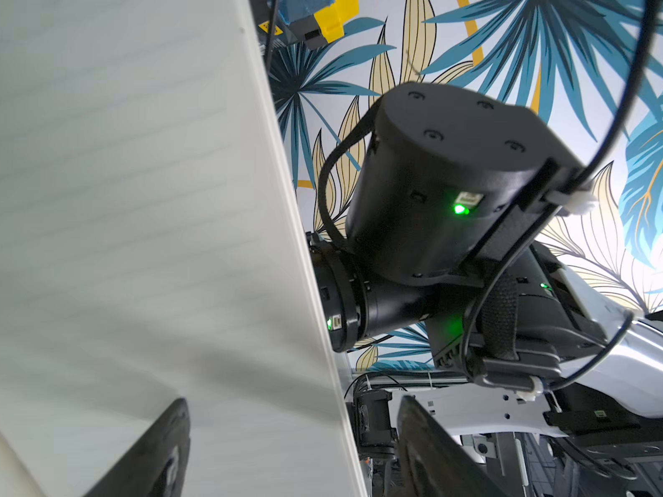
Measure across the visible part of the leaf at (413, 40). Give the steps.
Physical size ≈ 5.6 cm
Edge pixels: (402, 40), (434, 42)
Size in pixels = √((434 - 402)² + (42 - 40)²) = 32 px
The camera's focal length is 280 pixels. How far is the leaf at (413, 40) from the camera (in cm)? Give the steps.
Depth = focal length · physical size / size in pixels = 280 · 5.6 / 32 = 49.0 cm
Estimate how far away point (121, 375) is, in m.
0.091
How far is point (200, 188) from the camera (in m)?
0.067
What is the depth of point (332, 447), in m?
0.105
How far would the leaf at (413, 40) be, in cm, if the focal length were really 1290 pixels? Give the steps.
Depth = focal length · physical size / size in pixels = 1290 · 5.6 / 32 = 225.7 cm
